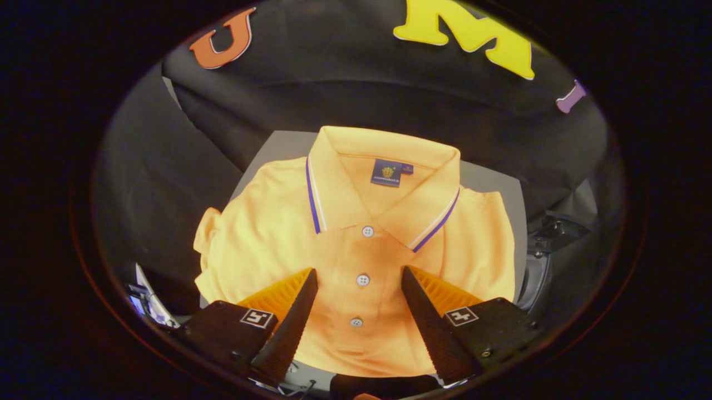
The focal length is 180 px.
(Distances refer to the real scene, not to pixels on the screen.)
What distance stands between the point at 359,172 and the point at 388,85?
427 millimetres

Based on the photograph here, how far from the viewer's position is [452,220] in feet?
0.484

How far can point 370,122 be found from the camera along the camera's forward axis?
57.4cm

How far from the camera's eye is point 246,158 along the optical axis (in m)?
0.892

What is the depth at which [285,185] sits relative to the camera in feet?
0.578

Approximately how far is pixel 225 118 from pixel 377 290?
0.934 metres

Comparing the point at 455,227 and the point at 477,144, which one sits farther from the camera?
the point at 477,144

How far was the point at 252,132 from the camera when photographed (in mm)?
677

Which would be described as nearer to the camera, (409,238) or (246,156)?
(409,238)

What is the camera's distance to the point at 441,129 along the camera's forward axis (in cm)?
54.9

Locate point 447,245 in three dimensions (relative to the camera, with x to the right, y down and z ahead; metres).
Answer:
(0.074, 0.042, 0.136)

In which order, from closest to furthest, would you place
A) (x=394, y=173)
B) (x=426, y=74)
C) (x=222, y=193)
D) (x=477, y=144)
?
(x=394, y=173)
(x=426, y=74)
(x=477, y=144)
(x=222, y=193)

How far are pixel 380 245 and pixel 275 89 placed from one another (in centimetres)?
64.8

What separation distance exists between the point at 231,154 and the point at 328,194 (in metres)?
1.038

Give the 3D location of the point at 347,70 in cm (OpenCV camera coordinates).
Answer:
(-3.6, -42.0, 36.0)

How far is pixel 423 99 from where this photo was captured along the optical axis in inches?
16.99

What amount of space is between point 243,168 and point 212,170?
29.2cm

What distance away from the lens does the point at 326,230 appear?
0.145m

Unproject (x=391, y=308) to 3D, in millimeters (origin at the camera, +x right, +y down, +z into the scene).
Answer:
(23, 94, 114)

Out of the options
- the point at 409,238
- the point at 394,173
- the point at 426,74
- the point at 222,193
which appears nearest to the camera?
the point at 409,238

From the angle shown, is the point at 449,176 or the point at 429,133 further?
the point at 429,133

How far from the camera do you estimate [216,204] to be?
0.754m

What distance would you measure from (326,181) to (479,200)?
0.155 m
